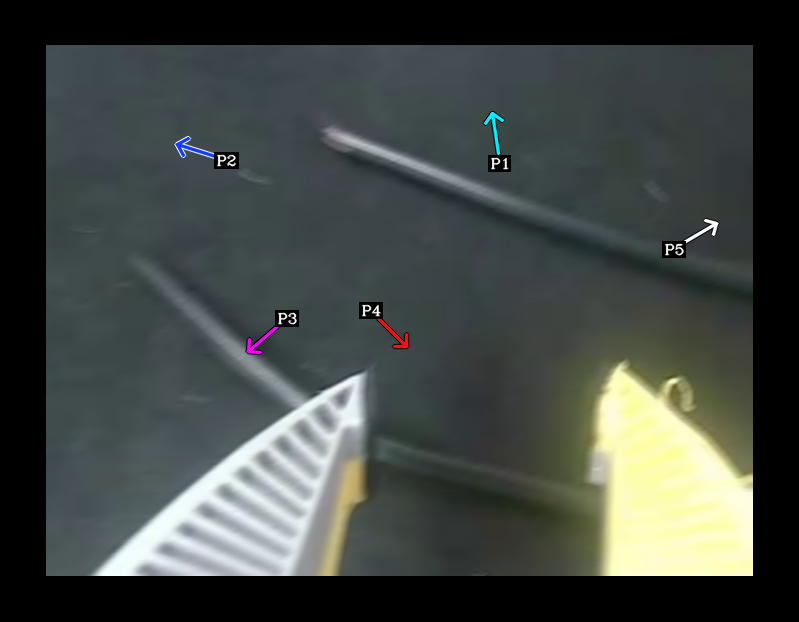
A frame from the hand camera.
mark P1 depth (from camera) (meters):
0.179
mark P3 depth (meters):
0.166
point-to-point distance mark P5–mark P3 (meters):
0.108
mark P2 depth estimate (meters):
0.178
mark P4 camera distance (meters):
0.167
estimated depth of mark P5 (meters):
0.173
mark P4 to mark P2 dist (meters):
0.070
